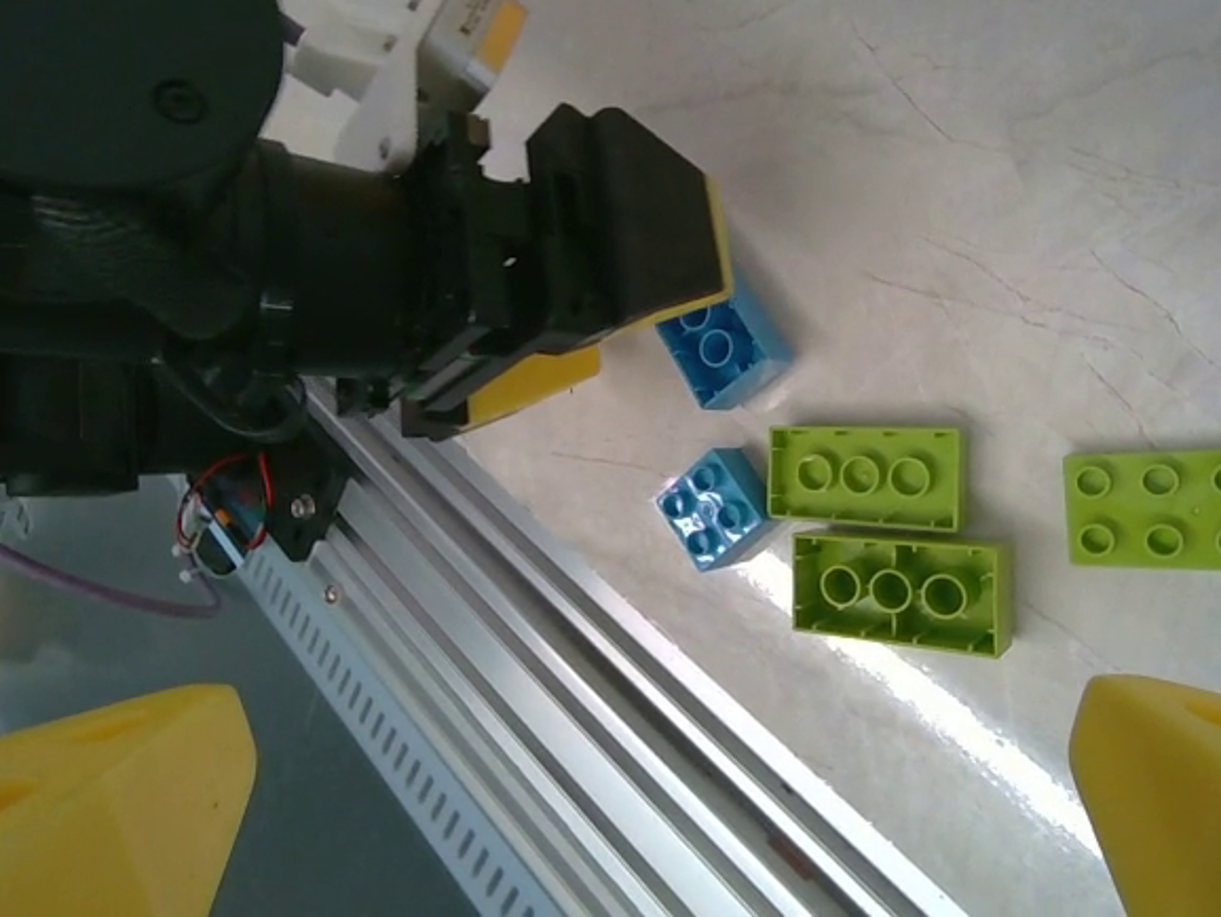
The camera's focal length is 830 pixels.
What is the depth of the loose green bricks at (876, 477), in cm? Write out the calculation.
True size ~ 6.5 cm
Edges: (767, 473), (961, 481)
Size in the image = sqrt((961 - 767)**2 + (481 - 473)**2) = 194 px
Depth = focal length * true size / size in the image = 830 * 6.5 / 194 = 27.8 cm
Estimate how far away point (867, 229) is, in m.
0.28
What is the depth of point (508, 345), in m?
0.21
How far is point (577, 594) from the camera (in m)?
0.35
